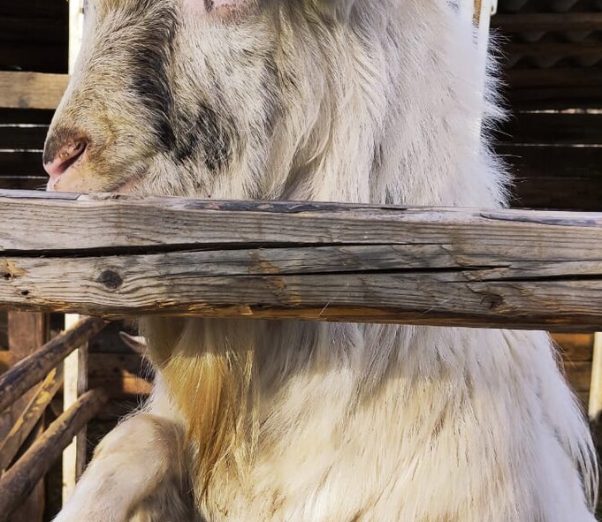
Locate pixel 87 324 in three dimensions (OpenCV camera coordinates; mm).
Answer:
(-1121, 336, 3757)

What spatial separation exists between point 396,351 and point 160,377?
66 centimetres

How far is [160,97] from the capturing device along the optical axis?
1447 millimetres

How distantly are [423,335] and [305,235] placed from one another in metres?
0.65

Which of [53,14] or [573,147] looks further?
[573,147]

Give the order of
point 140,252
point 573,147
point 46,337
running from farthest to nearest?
point 573,147
point 46,337
point 140,252

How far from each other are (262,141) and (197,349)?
0.47 metres

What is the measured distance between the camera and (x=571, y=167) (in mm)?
6439

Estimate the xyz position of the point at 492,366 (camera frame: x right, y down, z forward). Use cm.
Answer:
(41, 23, 157)

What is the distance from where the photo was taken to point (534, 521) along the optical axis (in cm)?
158

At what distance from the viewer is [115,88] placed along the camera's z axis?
144 cm

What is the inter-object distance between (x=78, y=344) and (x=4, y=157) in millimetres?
2654

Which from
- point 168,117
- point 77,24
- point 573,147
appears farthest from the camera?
point 573,147

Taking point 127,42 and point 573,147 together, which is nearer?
point 127,42

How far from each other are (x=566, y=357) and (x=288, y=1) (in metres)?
5.69

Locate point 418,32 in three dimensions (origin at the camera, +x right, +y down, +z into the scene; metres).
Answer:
(0.26, -0.51, 1.64)

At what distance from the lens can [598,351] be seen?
6.49 metres

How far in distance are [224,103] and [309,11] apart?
272 mm

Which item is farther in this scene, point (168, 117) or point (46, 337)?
point (46, 337)

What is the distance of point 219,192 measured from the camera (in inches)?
57.0

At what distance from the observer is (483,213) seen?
950 millimetres

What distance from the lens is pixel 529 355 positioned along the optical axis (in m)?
1.74

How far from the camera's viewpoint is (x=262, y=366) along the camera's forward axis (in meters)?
1.59
